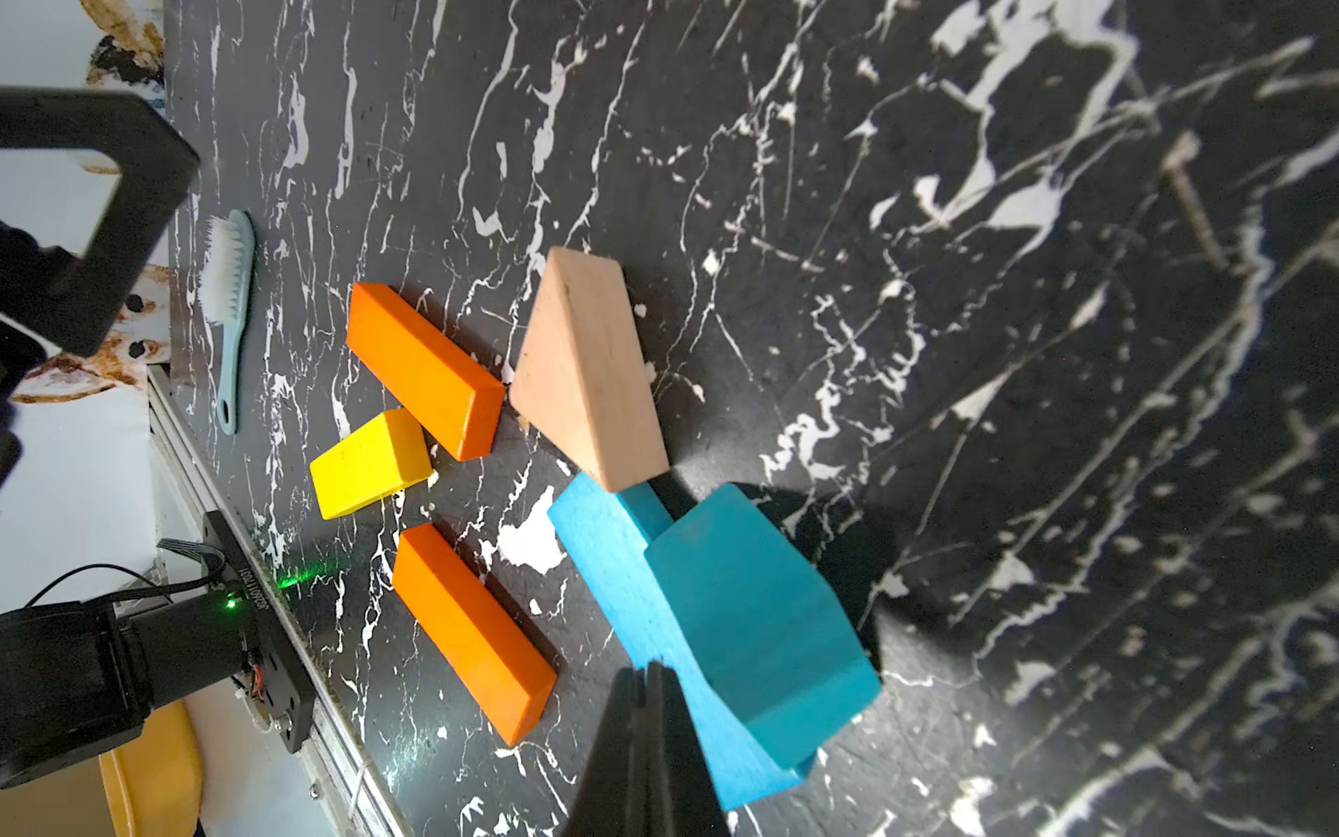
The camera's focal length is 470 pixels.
**Question:** Find the true width of the wood triangle near (x=586, y=370). No need to be exact.
**Answer:** 4 cm

**Question:** Next: overall length of the wood triangle near (x=586, y=370). No need to be exact.
**Answer:** 5 cm

**Question:** the depth at the teal triangle near (x=754, y=609)? No need to be exact.
**Answer:** 9 cm

**Question:** what is distance of the wood triangle near (x=586, y=370) to the camera
No need to be exact.
**Answer:** 11 cm

**Question:** How far do you reckon the wood triangle near (x=586, y=370) is from the teal bar near (x=602, y=536)? No need to be exact.
**Answer:** 5 cm

**Question:** distance from camera to the teal bar? No need to be exact.
**Answer:** 13 cm

